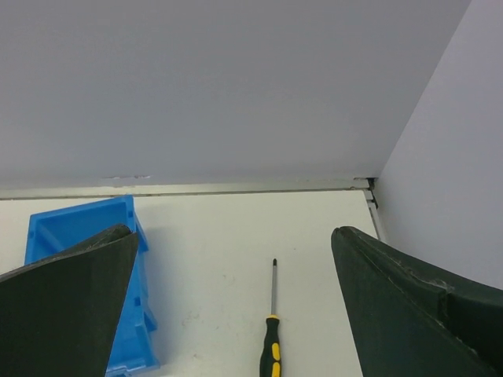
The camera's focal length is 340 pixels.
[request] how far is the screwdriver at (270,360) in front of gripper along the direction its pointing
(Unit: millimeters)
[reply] about 35 millimeters
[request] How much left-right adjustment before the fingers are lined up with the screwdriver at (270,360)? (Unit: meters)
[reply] right 0.046 meters
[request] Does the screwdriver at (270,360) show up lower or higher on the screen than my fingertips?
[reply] lower
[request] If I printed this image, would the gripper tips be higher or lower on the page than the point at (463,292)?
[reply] higher
